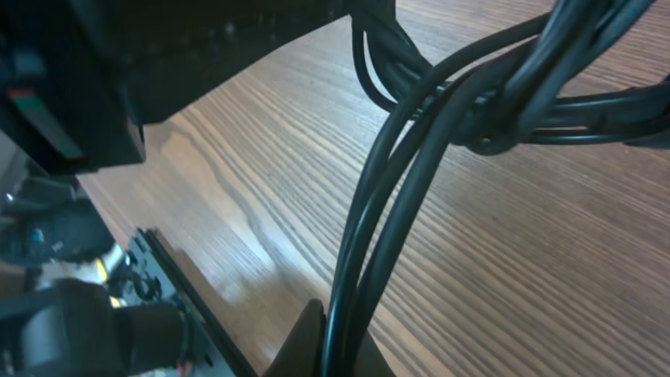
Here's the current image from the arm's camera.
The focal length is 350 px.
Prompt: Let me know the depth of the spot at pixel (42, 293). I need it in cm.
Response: It's roughly 25.8cm from the lens.

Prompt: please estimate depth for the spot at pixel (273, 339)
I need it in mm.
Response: The depth is 322mm.

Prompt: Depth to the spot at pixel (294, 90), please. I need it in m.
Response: About 0.366m.

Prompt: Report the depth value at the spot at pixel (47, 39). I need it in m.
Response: It's 0.059m away.

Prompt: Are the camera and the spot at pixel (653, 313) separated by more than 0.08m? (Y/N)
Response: Y

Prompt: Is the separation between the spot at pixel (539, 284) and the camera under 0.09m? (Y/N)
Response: N

